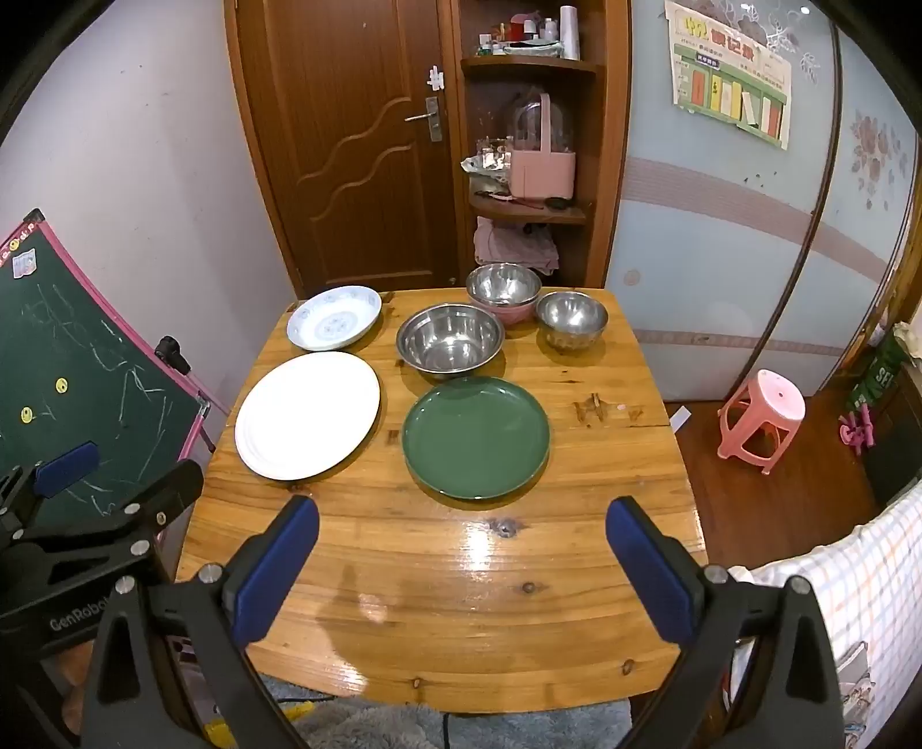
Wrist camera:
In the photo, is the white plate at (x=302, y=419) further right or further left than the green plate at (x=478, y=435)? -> left
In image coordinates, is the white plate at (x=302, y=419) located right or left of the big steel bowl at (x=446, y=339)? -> left
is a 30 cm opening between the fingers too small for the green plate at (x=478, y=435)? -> no
